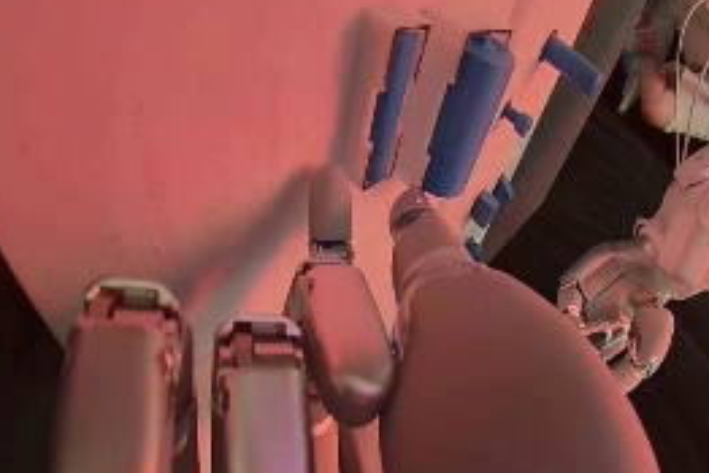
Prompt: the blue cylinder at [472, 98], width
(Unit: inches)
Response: around 0.8in

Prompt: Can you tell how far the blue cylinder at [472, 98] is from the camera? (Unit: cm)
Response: around 13.3cm

